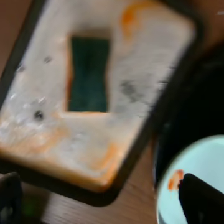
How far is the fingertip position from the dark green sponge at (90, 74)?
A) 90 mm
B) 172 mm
B)
